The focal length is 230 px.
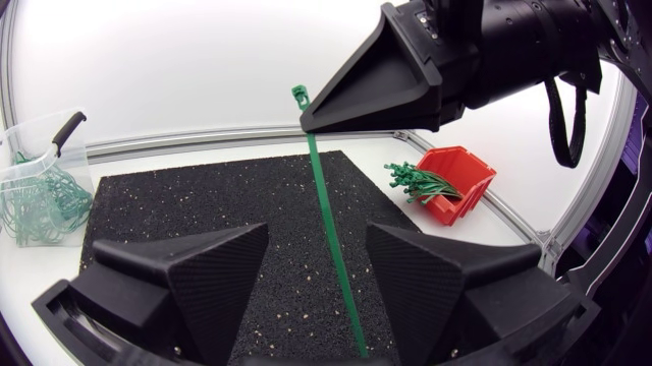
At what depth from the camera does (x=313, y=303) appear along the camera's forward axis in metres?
0.26

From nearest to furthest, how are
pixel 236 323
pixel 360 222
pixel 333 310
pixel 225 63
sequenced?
pixel 236 323
pixel 333 310
pixel 360 222
pixel 225 63

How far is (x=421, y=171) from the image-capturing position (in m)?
0.45

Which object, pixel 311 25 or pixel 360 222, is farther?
pixel 311 25

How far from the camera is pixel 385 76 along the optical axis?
10.2cm

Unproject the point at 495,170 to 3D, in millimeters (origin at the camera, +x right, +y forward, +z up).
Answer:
(566, 570, -14)

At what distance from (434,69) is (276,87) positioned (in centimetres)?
55.4

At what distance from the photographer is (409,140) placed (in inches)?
32.92

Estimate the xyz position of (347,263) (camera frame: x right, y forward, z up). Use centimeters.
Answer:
(4.7, 32.4, -14.8)

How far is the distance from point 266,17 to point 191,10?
0.18 meters

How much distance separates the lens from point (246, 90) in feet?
1.77

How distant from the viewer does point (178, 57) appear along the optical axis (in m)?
0.41

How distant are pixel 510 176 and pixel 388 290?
722mm

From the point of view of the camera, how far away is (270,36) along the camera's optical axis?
487 mm

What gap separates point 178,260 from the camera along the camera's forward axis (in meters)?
0.04

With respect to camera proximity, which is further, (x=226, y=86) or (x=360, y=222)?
(x=226, y=86)

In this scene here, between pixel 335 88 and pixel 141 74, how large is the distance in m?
0.51
